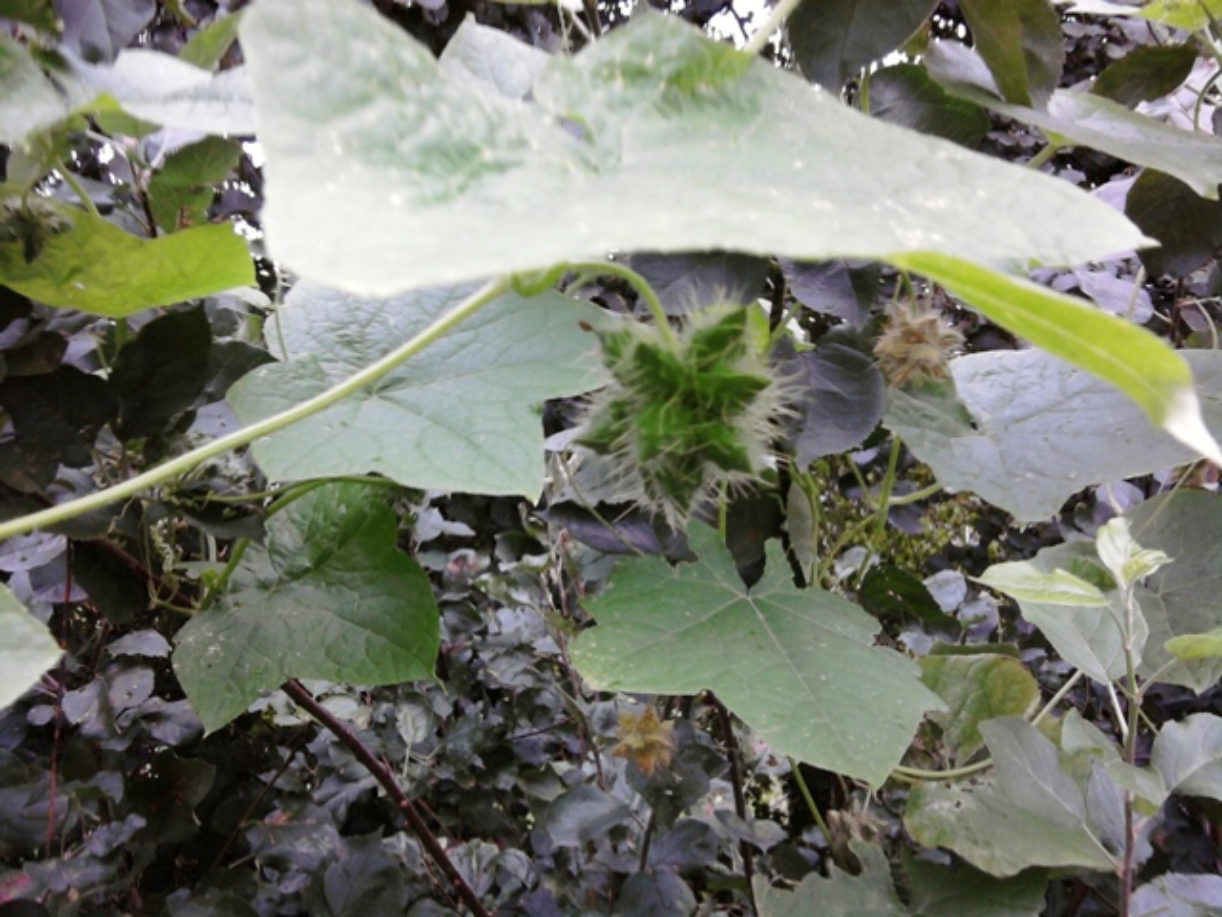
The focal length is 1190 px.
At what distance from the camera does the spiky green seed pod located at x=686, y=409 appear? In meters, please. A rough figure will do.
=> 0.19 m
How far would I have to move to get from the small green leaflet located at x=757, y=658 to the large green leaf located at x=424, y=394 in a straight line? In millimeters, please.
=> 76 mm
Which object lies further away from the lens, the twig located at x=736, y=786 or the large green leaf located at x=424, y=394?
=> The twig
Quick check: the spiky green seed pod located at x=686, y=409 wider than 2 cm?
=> Yes
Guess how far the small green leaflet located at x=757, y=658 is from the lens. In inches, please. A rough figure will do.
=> 8 in
